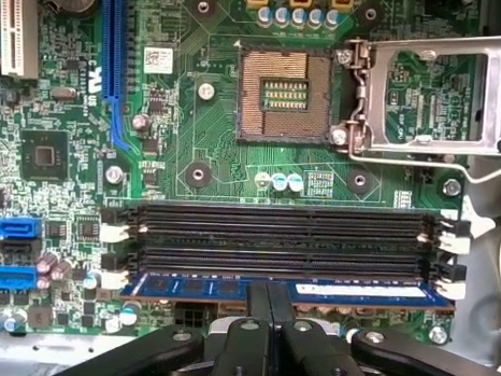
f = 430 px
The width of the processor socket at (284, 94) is 4 cm.
